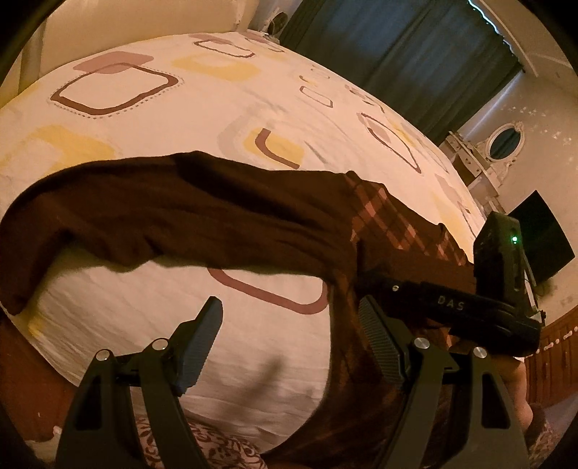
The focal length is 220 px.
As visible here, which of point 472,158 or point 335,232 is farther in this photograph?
point 472,158

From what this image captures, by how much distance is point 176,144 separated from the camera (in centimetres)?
20.7

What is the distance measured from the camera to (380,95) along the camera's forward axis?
211.8cm

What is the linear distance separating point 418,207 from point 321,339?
14.38 inches

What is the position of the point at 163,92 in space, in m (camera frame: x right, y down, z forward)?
(-0.202, -0.237, 0.251)

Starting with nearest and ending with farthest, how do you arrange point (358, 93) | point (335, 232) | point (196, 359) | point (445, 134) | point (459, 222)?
point (196, 359), point (335, 232), point (459, 222), point (358, 93), point (445, 134)

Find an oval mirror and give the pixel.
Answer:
(503, 144)

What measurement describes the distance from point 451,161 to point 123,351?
308.5 cm

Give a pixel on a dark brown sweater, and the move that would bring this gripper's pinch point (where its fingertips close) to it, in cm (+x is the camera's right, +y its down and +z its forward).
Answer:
[202, 219], offset (-6.8, -5.2, 3.3)

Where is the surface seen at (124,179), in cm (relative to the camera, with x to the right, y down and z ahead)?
(-14.4, -5.4, 14.8)

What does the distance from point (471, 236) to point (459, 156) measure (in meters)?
2.256

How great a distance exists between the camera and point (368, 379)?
0.502 ft

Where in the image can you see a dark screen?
[542,238]

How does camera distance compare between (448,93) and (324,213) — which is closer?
(324,213)

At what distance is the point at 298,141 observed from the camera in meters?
0.315

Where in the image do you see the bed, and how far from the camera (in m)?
(151, 90), 0.243 m

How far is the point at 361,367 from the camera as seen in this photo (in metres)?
0.157

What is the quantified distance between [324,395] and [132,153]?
0.283 metres

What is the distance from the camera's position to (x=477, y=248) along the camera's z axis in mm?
170

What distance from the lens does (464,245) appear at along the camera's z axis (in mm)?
452

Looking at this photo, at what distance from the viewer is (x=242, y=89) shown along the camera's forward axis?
35.5 centimetres
